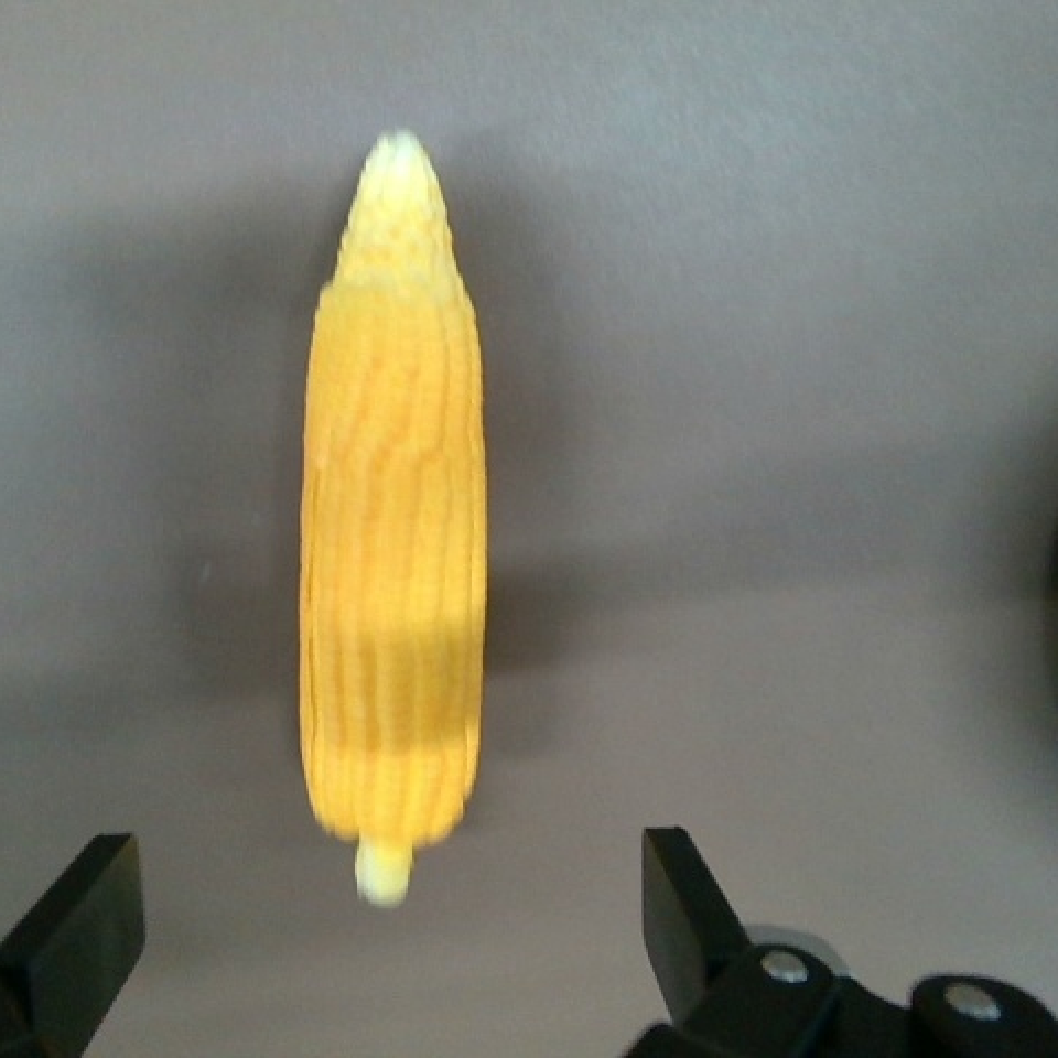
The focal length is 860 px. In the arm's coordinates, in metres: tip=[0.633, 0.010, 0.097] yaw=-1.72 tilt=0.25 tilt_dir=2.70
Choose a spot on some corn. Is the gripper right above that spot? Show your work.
Corn: pixel (393, 419)
Going straight down, the gripper lands at: (421, 692)
Offset right in the picture ≈ -0.005 m
Offset up in the picture ≈ 0.070 m
Picture right, in the arm's axes = (cos(yaw), sin(yaw)) = (cos(-1.72), sin(-1.72)) = (-0.149, -0.989)
Picture up, in the arm's axes = (-sin(yaw), cos(yaw)) = (0.989, -0.149)
Move = offset right × picture right + offset up × picture up = -0.005 × (-0.149, -0.989) + 0.070 × (0.989, -0.149) = (0.070, -0.005) m
Goal = tip + move = (0.633, 0.010) + (0.070, -0.005) = (0.703, 0.005) m
Distance to move = √(0.070² + (-0.005)²) = 0.070 m
Lined up (within 0.02 m)? 0.070 ≥ 0.02, so no
